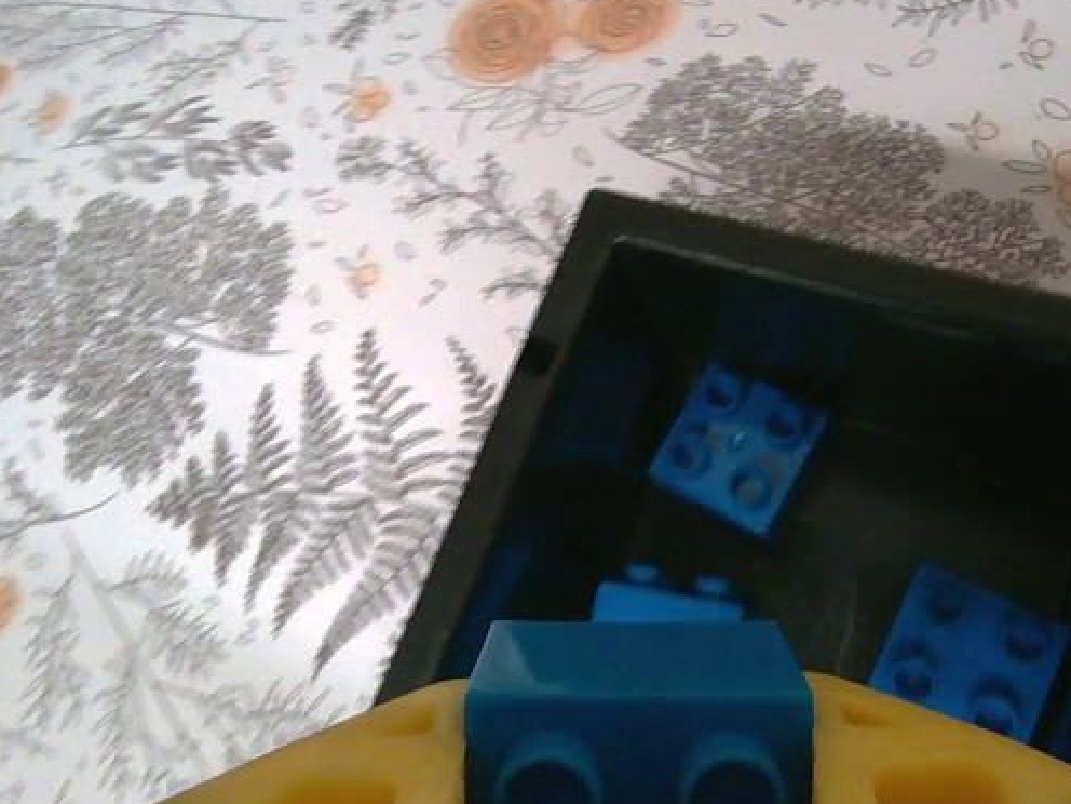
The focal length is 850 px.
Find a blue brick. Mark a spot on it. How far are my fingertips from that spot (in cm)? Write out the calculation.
Where the fingertips would meet: at (632, 720), depth ≈ 9.3 cm
Blue brick: at (642, 751), depth ≈ 7.1 cm
Ahead = object depth - fingertip depth = 7.1 - 9.3 = -2.2 cm
Right of the fingertips ≈ 0.1 cm
Down from the fingertips ≈ -0.6 cm
Total distance = √(ahead² + right² + down²) = √((-2.2)² + 0.1² + (-0.6)²) = 2.3 cm
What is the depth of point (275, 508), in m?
0.25
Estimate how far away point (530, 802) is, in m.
0.07
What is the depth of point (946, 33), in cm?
23.7
